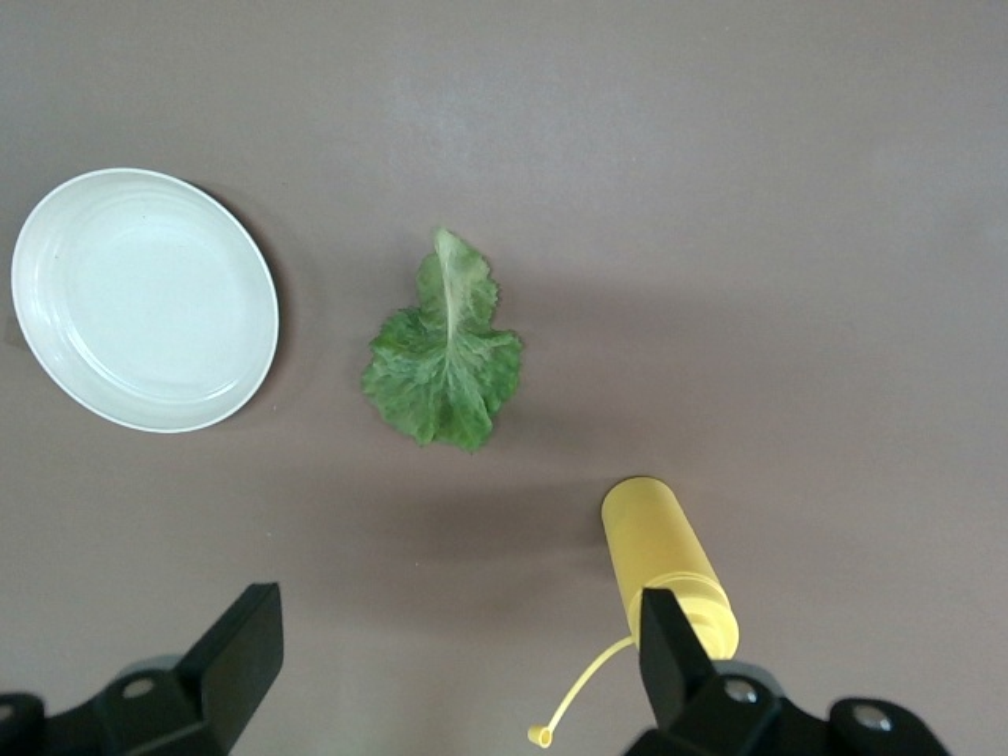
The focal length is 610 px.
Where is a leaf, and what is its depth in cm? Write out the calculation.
Position in the image: (438, 378)
Endpoints: (404, 431), (493, 281)
Size in pixels = sqrt((493 - 404)^2 + (431 - 281)^2) = 174 px
True size ≈ 14.0 cm
Distance = focal length * true size / size in pixels = 610 * 14.0 / 174 = 49.1 cm
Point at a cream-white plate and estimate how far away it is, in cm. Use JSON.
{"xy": [145, 295], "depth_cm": 46.7}
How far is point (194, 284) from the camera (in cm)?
46.5
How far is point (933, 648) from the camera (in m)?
0.554
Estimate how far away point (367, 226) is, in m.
0.457
